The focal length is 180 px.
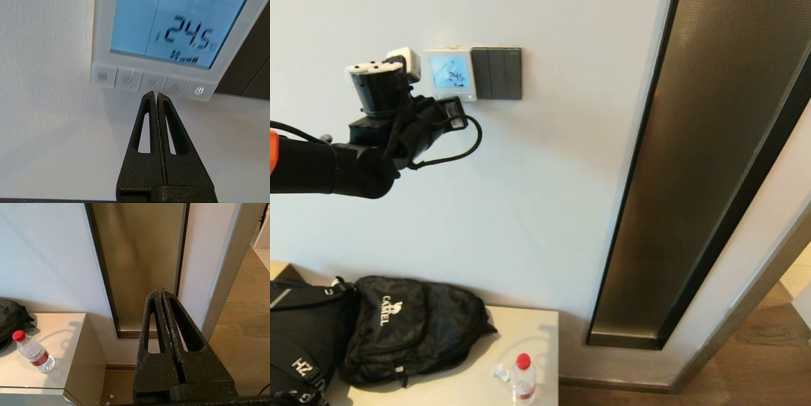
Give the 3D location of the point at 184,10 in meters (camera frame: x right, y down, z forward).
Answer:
(0.025, -0.046, 0.091)

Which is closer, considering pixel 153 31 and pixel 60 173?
pixel 153 31

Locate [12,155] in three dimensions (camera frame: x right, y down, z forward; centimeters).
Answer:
(-12.0, 5.3, 18.2)

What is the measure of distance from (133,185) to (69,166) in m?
0.155

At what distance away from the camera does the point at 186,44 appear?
103 mm

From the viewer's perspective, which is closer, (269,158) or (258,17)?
(258,17)

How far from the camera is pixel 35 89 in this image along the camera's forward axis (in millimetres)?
135

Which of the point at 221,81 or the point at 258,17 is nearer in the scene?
the point at 258,17

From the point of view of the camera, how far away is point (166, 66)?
0.111 meters

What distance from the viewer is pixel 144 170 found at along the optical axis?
0.074m

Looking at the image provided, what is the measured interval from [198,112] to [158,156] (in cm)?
9.3

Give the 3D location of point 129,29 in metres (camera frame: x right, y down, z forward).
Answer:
(-0.003, -0.038, 0.096)

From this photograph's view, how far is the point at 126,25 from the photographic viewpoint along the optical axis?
95 mm

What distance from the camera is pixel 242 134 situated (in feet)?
0.600

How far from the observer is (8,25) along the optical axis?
0.107 meters

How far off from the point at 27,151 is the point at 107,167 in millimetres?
82

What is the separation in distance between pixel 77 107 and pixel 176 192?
0.108 meters

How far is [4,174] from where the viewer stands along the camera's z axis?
200 millimetres

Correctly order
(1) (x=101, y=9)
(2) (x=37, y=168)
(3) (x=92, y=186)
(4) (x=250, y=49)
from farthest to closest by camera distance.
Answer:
(3) (x=92, y=186) → (2) (x=37, y=168) → (4) (x=250, y=49) → (1) (x=101, y=9)

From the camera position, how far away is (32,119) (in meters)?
0.154

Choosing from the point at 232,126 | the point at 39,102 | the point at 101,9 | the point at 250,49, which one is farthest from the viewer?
the point at 232,126

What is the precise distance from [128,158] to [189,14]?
77 millimetres
